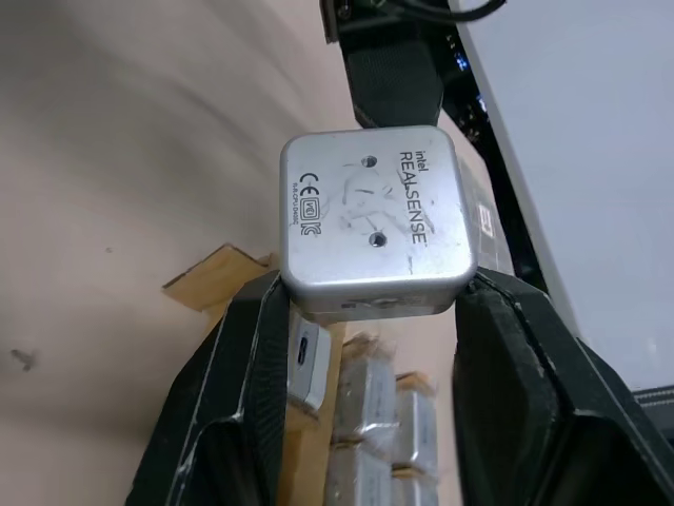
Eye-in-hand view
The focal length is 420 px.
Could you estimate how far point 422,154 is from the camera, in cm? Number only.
9.7

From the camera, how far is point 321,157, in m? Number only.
0.096

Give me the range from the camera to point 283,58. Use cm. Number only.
34.9

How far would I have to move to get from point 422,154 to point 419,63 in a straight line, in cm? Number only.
6.1

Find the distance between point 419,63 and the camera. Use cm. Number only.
14.1

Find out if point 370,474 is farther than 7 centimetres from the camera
yes

